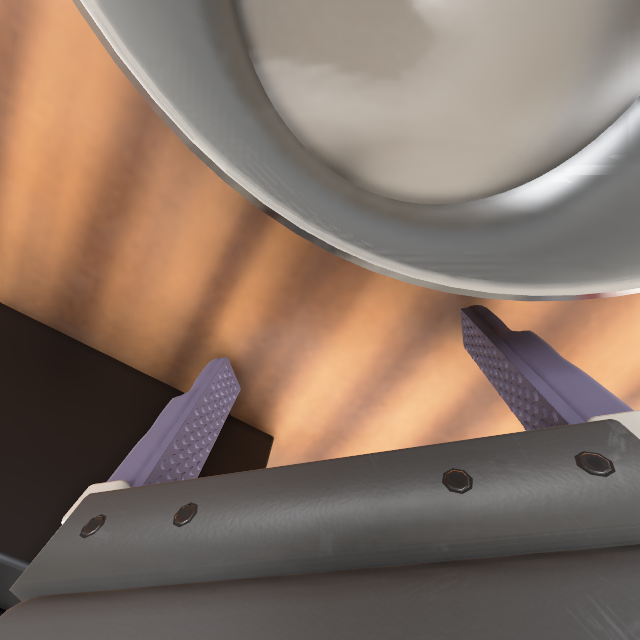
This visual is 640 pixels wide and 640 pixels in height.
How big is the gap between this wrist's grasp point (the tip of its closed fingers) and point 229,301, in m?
0.059

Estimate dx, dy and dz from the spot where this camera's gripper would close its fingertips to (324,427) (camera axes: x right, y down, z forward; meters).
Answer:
(-0.008, 0.045, 0.026)

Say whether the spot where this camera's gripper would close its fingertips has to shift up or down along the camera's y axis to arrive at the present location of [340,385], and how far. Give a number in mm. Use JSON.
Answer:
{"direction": "down", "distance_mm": 19}

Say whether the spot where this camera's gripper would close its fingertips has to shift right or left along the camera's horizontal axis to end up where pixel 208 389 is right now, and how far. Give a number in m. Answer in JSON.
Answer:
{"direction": "left", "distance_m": 0.058}

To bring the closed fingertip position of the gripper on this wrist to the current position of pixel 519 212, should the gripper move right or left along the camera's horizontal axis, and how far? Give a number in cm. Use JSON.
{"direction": "right", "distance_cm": 5.4}

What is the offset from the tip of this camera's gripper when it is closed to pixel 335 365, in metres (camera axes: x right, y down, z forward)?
(-0.002, 0.008, 0.010)

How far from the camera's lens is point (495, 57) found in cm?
10.6

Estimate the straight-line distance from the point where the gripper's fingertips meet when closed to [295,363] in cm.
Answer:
2.6

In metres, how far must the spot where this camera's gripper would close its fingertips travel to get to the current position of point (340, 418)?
0.045

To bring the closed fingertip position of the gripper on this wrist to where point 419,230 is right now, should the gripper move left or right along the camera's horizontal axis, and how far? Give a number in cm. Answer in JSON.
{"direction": "right", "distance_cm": 1.8}

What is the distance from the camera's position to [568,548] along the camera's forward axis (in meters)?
0.042

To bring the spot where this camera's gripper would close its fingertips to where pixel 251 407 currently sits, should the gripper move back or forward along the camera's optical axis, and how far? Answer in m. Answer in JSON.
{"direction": "forward", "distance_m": 0.024}

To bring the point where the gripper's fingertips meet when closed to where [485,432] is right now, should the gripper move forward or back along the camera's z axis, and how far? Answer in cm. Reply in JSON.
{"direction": "forward", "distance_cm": 2.0}

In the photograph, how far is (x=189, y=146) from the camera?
0.178ft

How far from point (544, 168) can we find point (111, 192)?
0.572 feet

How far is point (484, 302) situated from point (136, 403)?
17.1 cm

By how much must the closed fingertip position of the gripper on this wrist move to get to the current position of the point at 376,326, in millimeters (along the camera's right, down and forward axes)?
(17, -12, 0)

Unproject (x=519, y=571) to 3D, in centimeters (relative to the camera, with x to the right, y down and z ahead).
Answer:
(2.5, 3.1, 3.9)

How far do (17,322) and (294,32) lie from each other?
0.177 m

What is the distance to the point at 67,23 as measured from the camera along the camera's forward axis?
114mm
